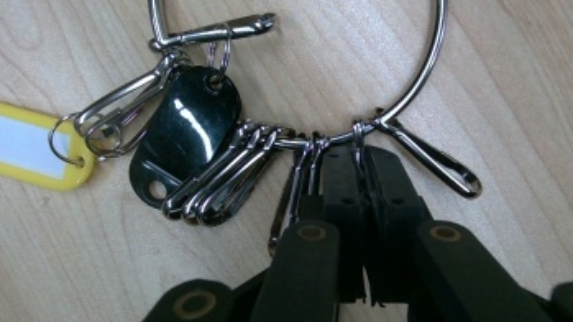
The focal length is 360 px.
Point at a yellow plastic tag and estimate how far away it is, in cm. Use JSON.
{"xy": [27, 148], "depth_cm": 10.6}
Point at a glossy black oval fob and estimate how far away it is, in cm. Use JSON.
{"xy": [181, 132], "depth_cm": 10.2}
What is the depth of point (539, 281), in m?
0.114
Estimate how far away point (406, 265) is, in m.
0.079
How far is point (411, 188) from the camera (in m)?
0.081
